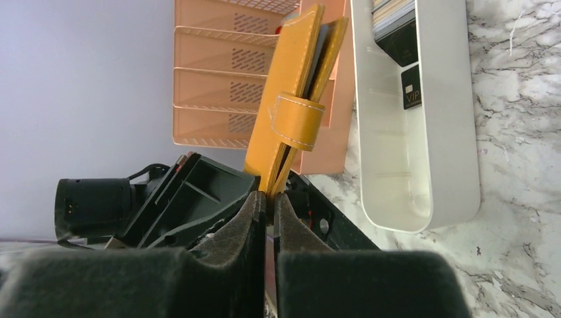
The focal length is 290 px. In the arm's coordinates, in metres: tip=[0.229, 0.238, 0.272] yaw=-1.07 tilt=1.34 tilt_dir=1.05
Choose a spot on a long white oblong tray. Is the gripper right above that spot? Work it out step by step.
Long white oblong tray: at (419, 169)
Where the gripper would land: (541, 191)
Error right in the image: about -0.128 m
Error up in the image: about 0.029 m
Image right, in the arm's axes = (cos(yaw), sin(yaw)) = (cos(-1.07), sin(-1.07)) = (0.480, -0.877)
Image up, in the arm's axes = (-sin(yaw), cos(yaw)) = (0.877, 0.480)
Move = error right * image right + error up * image up = -0.128 * (0.480, -0.877) + 0.029 * (0.877, 0.480) = (-0.036, 0.126) m
Target = tip + move = (0.229, 0.238) + (-0.036, 0.126) = (0.193, 0.364) m
Distance to move = sqrt((-0.036)^2 + 0.126^2) = 0.131 m
Lined up (within 0.02 m)? 0.131 >= 0.02, so no
